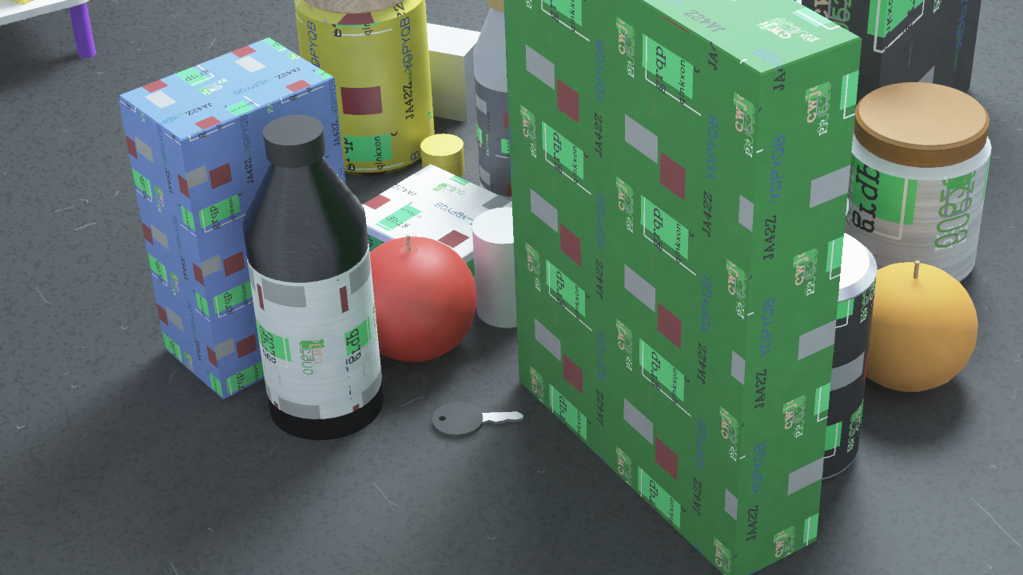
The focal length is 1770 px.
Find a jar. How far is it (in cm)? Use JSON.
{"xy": [919, 176], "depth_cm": 99.7}
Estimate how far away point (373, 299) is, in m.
0.944
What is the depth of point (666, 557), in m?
0.878
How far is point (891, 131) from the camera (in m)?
1.002
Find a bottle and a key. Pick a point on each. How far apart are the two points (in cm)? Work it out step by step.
Bottle: at (312, 289), depth ≈ 90.1 cm
Key: at (467, 419), depth ≈ 96.5 cm
Difference across the image ≈ 10.5 cm
Depth difference = 96.5 - 90.1 = 6.4 cm
Straight-line distance = √(difference across the image² + depth difference²) = √(10.5² + 6.4²) = 12.3 cm
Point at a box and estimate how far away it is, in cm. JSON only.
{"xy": [212, 193], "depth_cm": 92.1}
